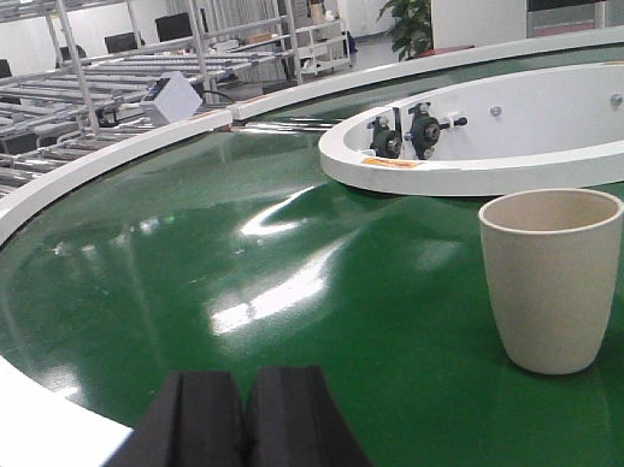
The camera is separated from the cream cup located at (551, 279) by 33.9 centimeters.
